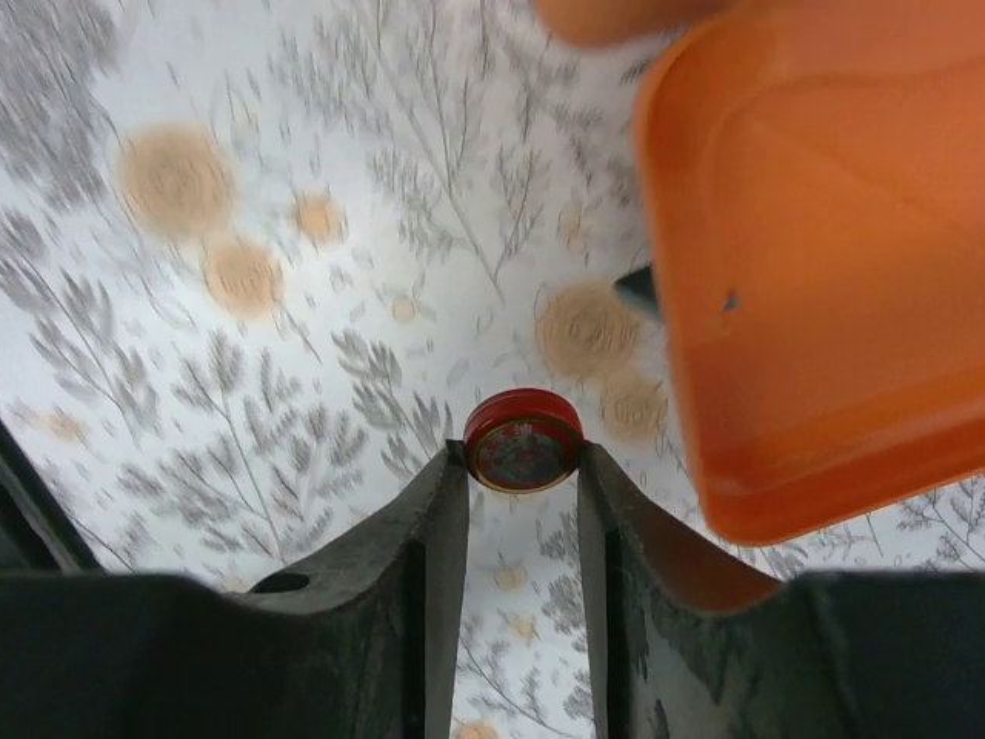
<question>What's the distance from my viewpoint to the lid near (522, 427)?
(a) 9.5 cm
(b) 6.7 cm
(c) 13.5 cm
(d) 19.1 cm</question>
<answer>(c) 13.5 cm</answer>
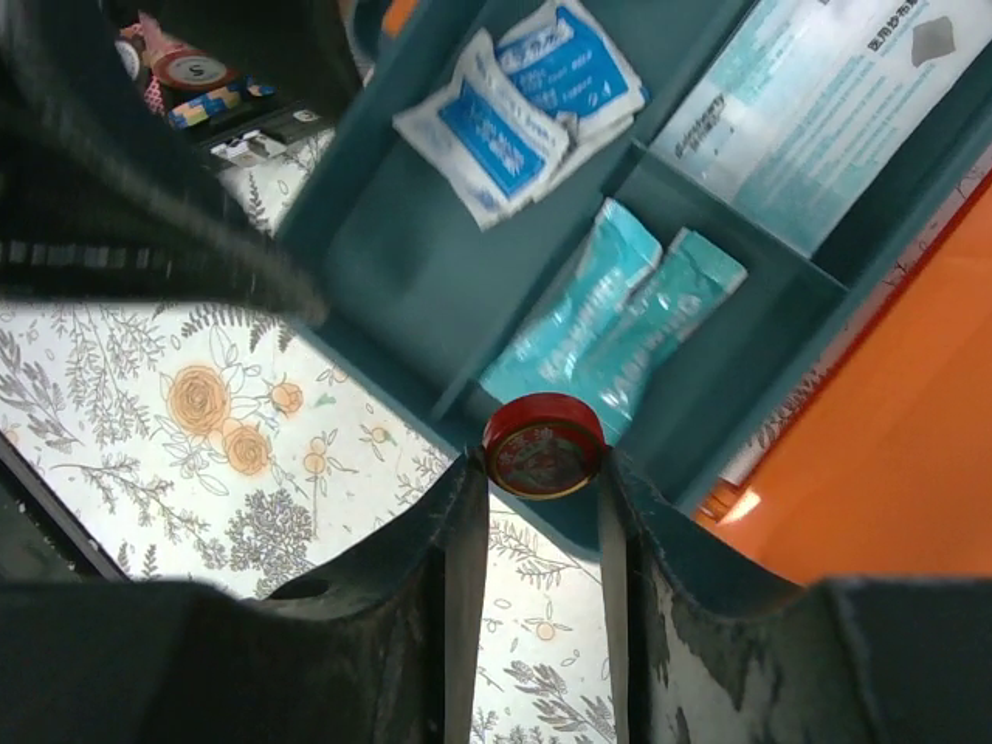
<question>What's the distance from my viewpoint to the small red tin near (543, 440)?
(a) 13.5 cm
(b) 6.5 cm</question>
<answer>(a) 13.5 cm</answer>
